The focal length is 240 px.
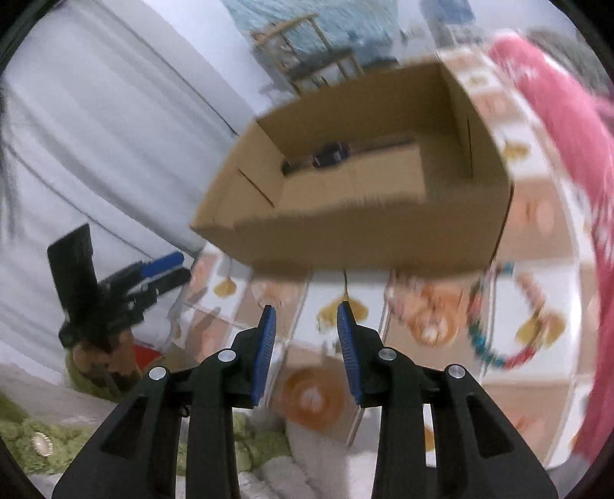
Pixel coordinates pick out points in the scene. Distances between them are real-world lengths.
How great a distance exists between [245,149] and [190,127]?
1389mm

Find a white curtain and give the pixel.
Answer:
(96, 134)

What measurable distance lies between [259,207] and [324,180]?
0.346ft

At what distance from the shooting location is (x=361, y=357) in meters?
0.079

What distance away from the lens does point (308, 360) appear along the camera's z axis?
0.223 metres

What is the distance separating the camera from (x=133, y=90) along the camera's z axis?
2.972 feet

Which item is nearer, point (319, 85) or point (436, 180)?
point (436, 180)

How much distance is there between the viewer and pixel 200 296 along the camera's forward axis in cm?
37.3

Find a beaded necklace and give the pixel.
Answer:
[495, 345]

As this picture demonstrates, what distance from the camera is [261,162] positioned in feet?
1.156

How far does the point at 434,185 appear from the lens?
234mm

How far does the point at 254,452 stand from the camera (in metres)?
0.192

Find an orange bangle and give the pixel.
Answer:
(429, 318)

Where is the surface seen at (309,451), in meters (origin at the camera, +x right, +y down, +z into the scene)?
(0.005, 0.194, 0.172)

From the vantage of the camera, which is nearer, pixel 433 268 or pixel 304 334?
pixel 433 268

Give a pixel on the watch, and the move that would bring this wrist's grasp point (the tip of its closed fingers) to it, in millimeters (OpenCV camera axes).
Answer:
(329, 155), offset (38, -187, 209)

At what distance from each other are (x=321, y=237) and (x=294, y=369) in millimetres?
141

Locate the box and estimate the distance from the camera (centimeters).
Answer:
(365, 245), 18.9 centimeters

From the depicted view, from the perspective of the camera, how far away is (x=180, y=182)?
1.296 m

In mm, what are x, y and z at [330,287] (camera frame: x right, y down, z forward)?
(29, 36, 253)

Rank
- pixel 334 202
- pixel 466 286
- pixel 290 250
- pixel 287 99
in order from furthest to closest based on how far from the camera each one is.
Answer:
1. pixel 287 99
2. pixel 334 202
3. pixel 290 250
4. pixel 466 286

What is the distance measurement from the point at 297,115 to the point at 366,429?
403 mm
